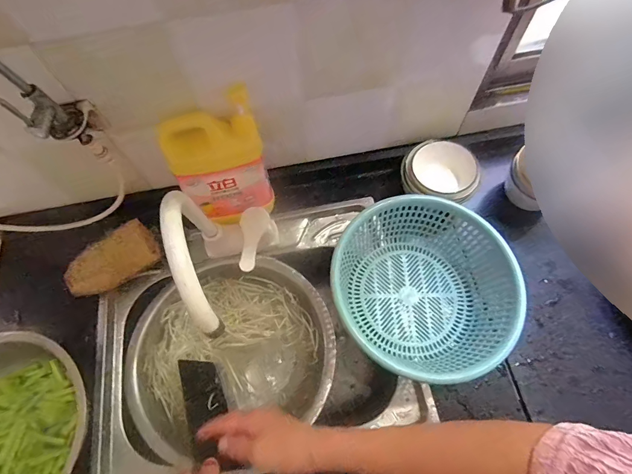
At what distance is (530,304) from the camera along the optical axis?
0.579 m

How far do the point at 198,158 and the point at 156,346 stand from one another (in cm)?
32.7

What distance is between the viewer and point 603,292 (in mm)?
559

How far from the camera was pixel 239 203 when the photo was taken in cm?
60.8

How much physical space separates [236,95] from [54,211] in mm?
425

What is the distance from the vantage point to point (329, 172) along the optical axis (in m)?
0.687

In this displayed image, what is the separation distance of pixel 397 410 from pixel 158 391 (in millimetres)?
385

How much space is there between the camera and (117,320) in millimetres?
599

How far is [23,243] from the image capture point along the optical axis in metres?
0.676

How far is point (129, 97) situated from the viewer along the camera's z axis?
1.573 ft

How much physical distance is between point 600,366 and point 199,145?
0.708 metres

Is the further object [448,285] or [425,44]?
[448,285]

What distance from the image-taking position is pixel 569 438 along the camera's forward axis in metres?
0.276

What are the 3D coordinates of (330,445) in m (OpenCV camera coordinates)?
(0.016, 0.221, 0.364)

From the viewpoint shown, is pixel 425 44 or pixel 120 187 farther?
pixel 120 187

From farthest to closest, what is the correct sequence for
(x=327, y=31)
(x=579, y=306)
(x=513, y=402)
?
(x=579, y=306) > (x=513, y=402) > (x=327, y=31)

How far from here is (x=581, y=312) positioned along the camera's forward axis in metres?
0.570

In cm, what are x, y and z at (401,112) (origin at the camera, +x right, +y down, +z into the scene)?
(15.0, -21.9, 60.2)

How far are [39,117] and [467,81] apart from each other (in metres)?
0.589

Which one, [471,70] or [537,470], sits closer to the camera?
[537,470]

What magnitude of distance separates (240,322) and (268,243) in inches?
5.85

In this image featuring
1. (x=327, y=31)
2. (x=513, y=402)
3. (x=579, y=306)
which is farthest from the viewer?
(x=579, y=306)

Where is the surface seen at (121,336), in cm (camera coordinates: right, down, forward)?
(-33.6, 17.2, 59.3)
